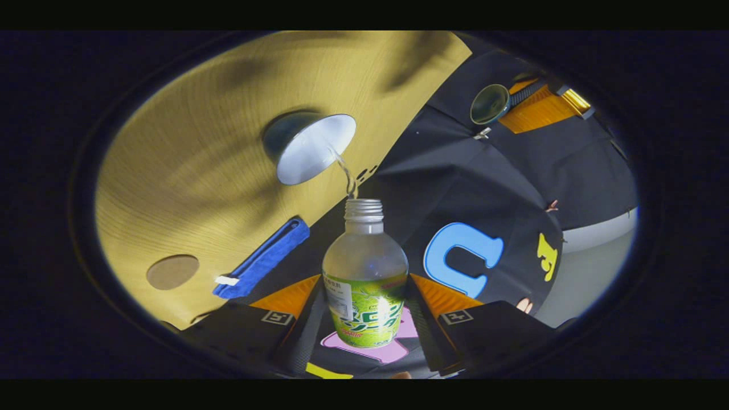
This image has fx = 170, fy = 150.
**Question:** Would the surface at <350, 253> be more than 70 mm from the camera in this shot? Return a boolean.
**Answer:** True

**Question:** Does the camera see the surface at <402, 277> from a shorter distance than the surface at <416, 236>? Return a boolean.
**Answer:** True

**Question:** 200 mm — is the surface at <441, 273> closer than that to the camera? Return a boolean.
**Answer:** False

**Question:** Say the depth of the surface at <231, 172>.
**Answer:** Approximately 123 mm.

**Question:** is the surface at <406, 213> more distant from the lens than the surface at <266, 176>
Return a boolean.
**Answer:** True

